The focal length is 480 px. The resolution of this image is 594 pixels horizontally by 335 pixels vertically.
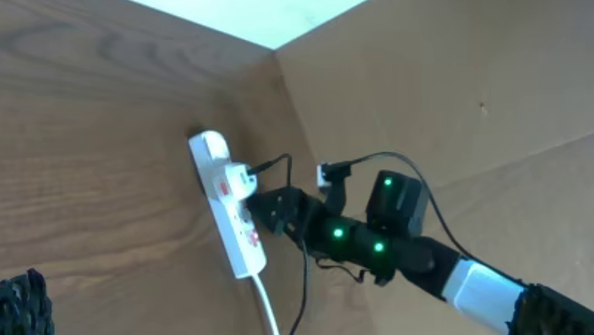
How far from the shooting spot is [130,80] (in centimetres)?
59.3

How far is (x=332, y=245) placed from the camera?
2.025 ft

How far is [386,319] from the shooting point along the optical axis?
99.1cm

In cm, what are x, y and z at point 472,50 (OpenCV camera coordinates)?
(32.8, -21.9, 89.5)

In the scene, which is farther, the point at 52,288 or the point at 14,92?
the point at 14,92

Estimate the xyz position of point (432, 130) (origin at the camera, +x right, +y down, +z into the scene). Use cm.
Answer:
(26.2, -7.3, 93.7)

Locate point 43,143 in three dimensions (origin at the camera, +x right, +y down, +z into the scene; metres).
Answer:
(-0.242, -0.023, 0.446)

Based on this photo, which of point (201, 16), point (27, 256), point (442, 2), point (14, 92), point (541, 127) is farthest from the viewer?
point (442, 2)

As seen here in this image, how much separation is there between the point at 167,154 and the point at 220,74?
252 mm

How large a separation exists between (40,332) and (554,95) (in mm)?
914

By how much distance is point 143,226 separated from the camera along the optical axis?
0.530 m

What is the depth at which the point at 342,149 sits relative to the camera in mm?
1015

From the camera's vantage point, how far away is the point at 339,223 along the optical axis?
618mm

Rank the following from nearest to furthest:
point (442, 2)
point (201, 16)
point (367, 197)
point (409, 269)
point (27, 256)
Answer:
point (27, 256)
point (409, 269)
point (201, 16)
point (442, 2)
point (367, 197)

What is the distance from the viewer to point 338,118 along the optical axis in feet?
3.336

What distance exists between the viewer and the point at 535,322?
0.299 feet

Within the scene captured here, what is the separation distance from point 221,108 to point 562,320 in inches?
28.62

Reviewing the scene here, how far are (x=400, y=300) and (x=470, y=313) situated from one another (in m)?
0.478

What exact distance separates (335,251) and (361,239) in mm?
42

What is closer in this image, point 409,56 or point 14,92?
point 14,92

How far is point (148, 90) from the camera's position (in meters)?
0.621

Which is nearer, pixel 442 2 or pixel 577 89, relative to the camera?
pixel 577 89

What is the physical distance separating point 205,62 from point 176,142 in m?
0.206
